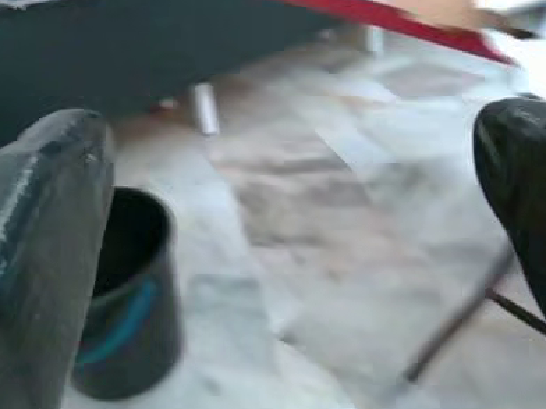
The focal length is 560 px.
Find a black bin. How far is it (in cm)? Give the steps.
Pixel: (133, 337)
Opposite edges: (119, 397), (162, 205)
Span in pixels = √((162 − 119)² + (397 − 205)²) = 197 px
Physical span ≈ 33.5 cm
Distance from the camera = focal length × physical span ÷ span in pixels = 560 × 33.5 ÷ 197 = 95.2 cm
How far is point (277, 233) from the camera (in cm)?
124.8
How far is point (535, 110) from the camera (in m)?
0.09
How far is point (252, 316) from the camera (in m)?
1.07
